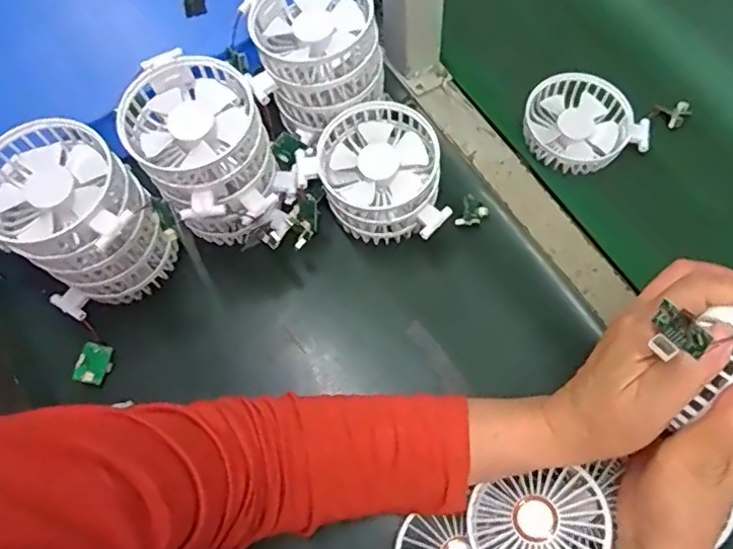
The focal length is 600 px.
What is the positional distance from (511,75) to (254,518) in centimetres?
60.2

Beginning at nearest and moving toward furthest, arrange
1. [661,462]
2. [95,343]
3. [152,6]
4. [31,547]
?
[31,547]
[661,462]
[95,343]
[152,6]

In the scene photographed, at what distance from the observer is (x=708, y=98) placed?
68.5cm

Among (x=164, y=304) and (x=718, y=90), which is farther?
(x=718, y=90)

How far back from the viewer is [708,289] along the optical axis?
31.9 centimetres

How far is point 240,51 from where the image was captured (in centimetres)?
49.0

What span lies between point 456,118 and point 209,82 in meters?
0.221

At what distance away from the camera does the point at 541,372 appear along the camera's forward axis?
449 mm

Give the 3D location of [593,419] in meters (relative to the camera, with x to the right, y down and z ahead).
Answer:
(0.129, 0.083, 0.334)

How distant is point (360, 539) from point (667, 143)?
0.427 meters

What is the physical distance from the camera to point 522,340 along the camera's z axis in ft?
1.505

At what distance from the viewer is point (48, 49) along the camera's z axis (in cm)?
73.5

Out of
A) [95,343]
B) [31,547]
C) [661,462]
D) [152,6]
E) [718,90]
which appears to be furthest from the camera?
[152,6]

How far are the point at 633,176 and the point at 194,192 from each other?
1.263 feet

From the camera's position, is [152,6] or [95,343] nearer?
[95,343]

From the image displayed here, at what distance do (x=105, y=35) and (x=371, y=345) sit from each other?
22.13 inches

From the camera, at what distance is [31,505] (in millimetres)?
208

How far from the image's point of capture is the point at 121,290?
0.467 m

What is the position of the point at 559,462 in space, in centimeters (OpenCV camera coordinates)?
(11.6, 11.3, 35.3)

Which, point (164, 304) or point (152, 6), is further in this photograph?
point (152, 6)

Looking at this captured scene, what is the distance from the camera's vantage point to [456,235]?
490mm

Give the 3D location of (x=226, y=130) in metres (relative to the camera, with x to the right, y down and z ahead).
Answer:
(-0.098, -0.101, 0.424)

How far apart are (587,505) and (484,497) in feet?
0.220
